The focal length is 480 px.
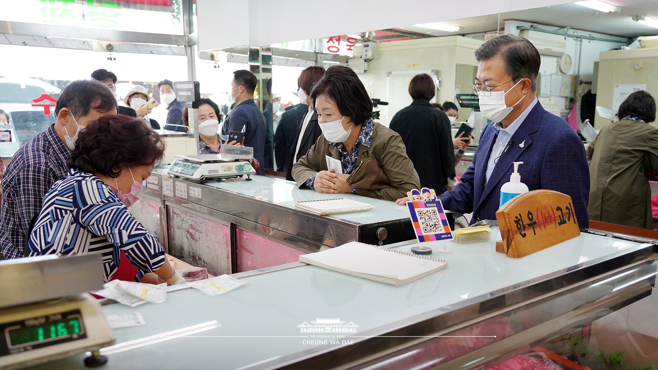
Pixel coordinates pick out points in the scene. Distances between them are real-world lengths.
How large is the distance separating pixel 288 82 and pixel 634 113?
3.87 m

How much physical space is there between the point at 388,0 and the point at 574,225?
3.51 meters

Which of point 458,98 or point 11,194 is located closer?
point 11,194

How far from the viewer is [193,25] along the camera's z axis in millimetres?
7168

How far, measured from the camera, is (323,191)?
7.93ft

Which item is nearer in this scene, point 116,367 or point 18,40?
point 116,367

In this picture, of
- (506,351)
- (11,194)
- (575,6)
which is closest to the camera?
(506,351)

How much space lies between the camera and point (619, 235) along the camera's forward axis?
1700 millimetres

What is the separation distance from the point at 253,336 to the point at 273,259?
1.35m

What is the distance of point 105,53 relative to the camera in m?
6.74

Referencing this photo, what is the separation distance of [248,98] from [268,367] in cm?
436

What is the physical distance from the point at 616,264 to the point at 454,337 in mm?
711

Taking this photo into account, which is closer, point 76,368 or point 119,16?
point 76,368

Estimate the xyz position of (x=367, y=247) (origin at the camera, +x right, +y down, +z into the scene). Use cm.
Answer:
(12, 19, 147)

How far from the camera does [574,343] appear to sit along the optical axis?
132cm

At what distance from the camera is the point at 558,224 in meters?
1.57

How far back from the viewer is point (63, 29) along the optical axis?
6.29m

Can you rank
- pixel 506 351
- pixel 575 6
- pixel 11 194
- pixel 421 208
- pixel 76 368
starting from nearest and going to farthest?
pixel 76 368
pixel 506 351
pixel 421 208
pixel 11 194
pixel 575 6

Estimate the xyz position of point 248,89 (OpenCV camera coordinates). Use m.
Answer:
(-0.81, -0.96, 4.88)

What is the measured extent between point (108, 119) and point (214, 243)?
1053mm

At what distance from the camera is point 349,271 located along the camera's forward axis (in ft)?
4.09

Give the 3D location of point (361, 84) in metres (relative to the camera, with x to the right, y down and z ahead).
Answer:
(0.17, -0.52, 2.49)

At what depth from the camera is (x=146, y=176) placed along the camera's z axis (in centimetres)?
186
